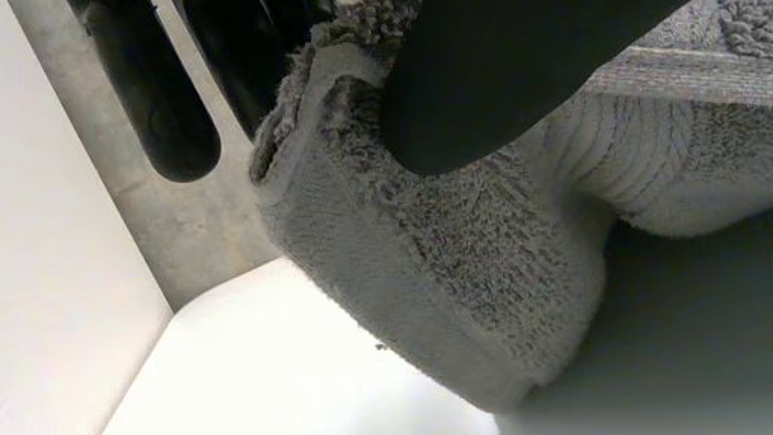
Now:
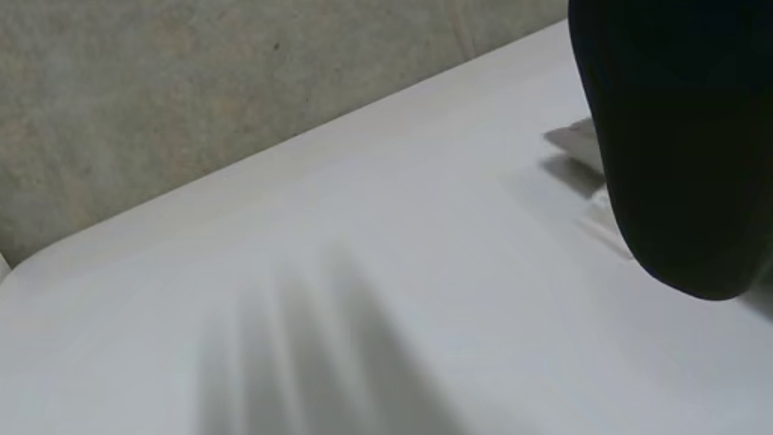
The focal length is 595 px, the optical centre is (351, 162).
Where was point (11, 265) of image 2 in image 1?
[174, 309]
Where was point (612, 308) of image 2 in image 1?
out of view
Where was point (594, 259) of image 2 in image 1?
out of view
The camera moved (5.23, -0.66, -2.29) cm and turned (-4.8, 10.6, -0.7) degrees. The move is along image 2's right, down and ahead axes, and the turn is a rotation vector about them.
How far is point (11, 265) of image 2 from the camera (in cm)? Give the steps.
Match in image 1: (174, 309)
Lens distortion: small
Without the rotation = (174, 309) rotated by (4.8, -10.6, 0.7) degrees = (48, 263)
Disparity in x = 48 − 11 = 37 px
Pixels from centre = 48 − 351 = -303 px
Depth = (focal length × move right − pixels from centre × move ahead) / disparity = (595 × 5.23 − (-303) × (-2.29)) / 37 = (3111.85 − 693.87) / 37 = 2417.98 / 37 = 65.4 cm
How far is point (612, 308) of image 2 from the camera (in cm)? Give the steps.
Match in image 1: out of view, so can't triangulate
Depth ≈ 22.9 cm
